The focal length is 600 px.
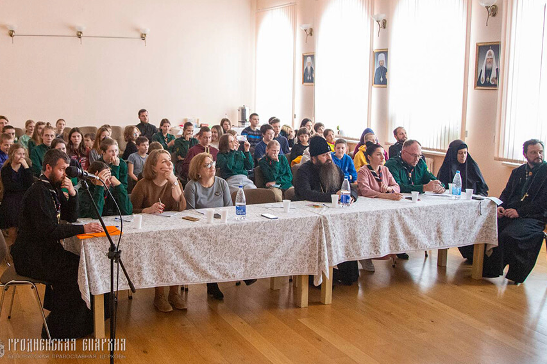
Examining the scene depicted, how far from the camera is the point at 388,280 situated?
215 inches

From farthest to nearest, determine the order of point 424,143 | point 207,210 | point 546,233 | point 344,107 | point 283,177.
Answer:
point 344,107 > point 424,143 > point 283,177 > point 546,233 > point 207,210

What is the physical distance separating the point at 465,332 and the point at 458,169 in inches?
95.1

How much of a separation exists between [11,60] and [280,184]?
7.33 metres

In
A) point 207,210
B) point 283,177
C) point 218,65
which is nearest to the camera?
point 207,210

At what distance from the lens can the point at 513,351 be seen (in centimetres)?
399

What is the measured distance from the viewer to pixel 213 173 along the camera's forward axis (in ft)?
16.9

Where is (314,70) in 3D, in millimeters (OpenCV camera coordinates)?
(826, -2238, 11961)

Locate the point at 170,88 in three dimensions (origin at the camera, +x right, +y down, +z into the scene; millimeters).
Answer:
(-2273, -2067, 13178)

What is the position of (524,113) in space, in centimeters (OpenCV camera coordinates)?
(326, -89, 770)

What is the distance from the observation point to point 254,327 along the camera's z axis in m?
4.36

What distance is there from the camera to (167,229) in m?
4.19

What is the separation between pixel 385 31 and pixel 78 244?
7434 millimetres

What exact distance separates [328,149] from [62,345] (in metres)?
2.73

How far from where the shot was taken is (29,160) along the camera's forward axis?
6702 millimetres

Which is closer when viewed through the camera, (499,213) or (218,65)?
(499,213)

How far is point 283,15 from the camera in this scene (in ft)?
42.0

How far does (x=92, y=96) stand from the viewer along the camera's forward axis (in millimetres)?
12417

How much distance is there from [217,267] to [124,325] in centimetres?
79

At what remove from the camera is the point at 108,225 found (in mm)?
4215

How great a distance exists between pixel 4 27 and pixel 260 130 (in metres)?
6.19

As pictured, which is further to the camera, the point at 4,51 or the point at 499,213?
the point at 4,51

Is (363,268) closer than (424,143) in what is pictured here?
Yes
